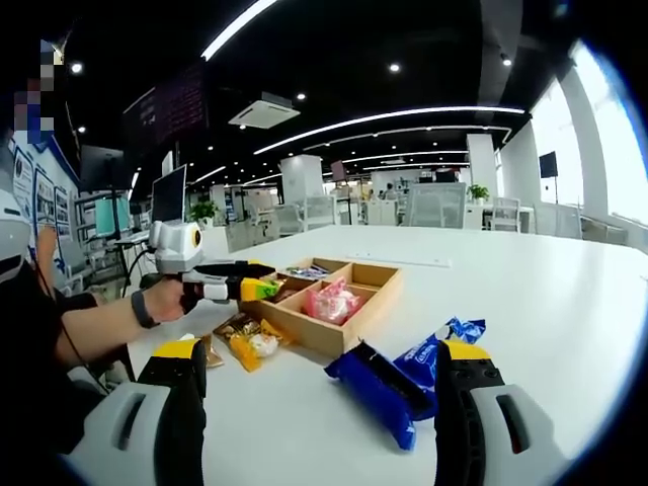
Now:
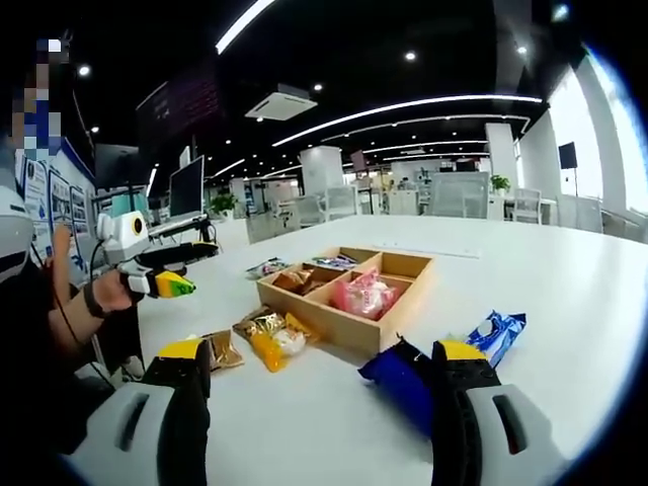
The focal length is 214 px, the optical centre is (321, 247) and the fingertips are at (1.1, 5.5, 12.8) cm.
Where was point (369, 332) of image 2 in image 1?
[334, 336]
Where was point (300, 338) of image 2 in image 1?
[273, 341]
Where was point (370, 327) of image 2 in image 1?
[334, 332]
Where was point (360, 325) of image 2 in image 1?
[326, 330]
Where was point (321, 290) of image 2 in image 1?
[293, 298]
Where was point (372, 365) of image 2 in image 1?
[335, 364]
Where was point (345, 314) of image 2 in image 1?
[313, 320]
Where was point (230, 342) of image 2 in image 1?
[211, 345]
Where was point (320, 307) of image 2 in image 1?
[291, 313]
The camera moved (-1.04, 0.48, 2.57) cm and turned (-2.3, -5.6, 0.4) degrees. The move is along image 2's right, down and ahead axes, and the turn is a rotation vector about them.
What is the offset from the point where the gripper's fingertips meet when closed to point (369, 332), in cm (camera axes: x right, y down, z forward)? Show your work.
In image 1: (334, 336)
Lens distortion: too large to triangulate
Depth: about 18.0 cm
Right of the camera: about 4.4 cm
Down from the camera: about 7.8 cm
Offset = (right, down, depth) - fingertips = (4.4, 7.8, 18.0) - (1.1, 5.5, 12.8) = (3.3, 2.3, 5.2) cm
Between the fingers? no
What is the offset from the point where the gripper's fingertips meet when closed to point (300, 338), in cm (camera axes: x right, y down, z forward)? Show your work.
In image 1: (273, 341)
Lens distortion: small
Corrected for the turn = (273, 341) rotated by (2.3, 5.6, -0.4) degrees = (296, 330)
Parallax in y = 330 - 338 = -8 px, too small to triangulate
Depth: about 21.1 cm
Right of the camera: about -2.2 cm
Down from the camera: about 9.7 cm
Offset = (right, down, depth) - fingertips = (-2.2, 9.7, 21.1) - (1.1, 5.5, 12.8) = (-3.3, 4.2, 8.3) cm
Between the fingers? no
